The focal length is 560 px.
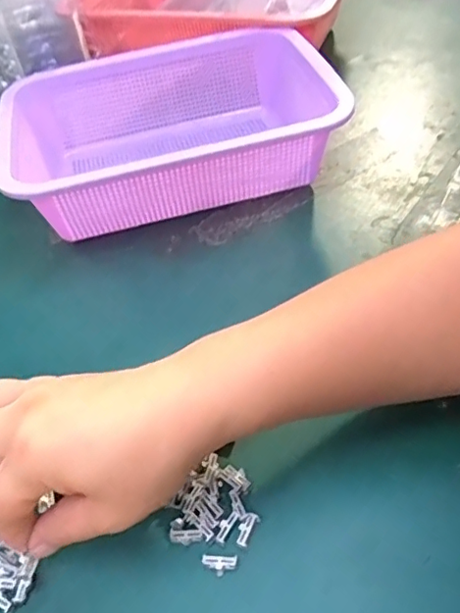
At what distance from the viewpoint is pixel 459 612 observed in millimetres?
246

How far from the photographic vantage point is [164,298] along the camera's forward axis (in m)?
0.391

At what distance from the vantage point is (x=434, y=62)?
0.590 m

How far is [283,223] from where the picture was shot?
0.435 meters

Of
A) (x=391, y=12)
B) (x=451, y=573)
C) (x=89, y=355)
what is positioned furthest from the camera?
(x=391, y=12)

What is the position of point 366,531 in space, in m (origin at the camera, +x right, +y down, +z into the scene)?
(0.066, 0.110, 0.273)

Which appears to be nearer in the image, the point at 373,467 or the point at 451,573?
the point at 451,573

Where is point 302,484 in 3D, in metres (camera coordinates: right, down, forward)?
(0.037, 0.091, 0.287)

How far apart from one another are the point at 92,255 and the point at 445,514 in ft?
0.977

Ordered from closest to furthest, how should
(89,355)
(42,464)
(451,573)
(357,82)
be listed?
(42,464) < (451,573) < (89,355) < (357,82)

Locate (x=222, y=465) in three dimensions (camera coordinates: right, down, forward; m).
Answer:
(-0.004, 0.084, 0.296)

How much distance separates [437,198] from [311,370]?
9.86 inches

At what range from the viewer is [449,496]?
280mm

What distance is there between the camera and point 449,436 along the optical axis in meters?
0.298

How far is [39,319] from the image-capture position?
39.0 cm

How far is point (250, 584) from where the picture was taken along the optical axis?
0.260 meters

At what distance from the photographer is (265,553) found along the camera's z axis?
268mm

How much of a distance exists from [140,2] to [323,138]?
0.433 metres

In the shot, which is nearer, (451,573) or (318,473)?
(451,573)

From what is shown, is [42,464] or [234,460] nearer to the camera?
[42,464]

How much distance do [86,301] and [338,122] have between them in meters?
0.220

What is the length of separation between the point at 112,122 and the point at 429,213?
30.1 cm

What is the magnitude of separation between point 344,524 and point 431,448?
0.062m
